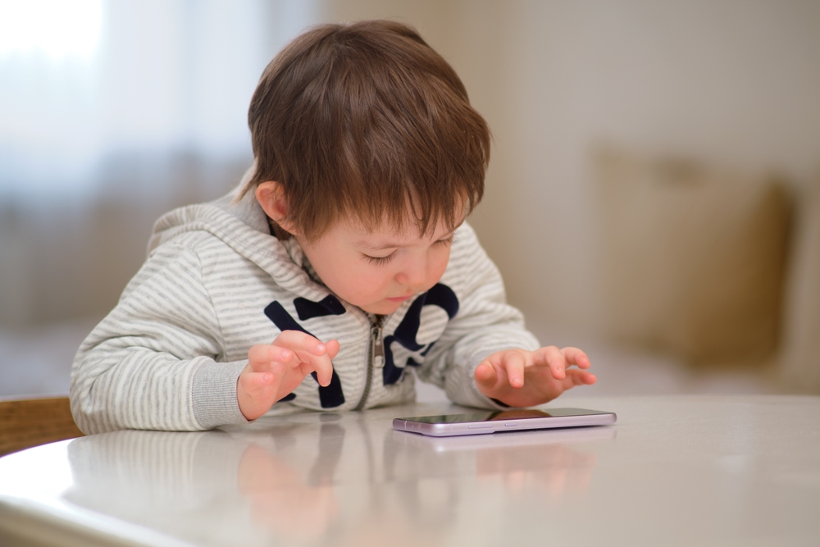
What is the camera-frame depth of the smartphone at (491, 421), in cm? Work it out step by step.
Edge pixels: (393, 428), (614, 412)
Real size across the view ≈ 19.6 cm
Apparent size = √((614 − 393)² + (428 − 412)²) = 222 px
Focal length ≈ 1770 px
Depth = focal length × real size / apparent size = 1770 × 19.6 / 222 = 156.3 cm
